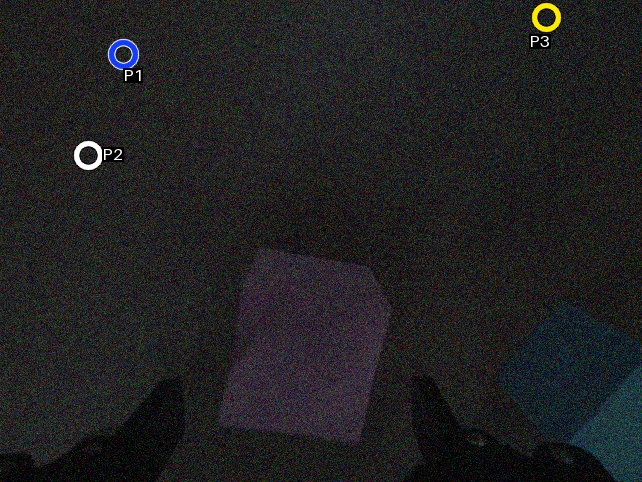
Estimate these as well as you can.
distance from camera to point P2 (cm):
19.3
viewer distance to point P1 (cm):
18.4
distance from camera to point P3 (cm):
18.8
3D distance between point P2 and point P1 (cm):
5.2
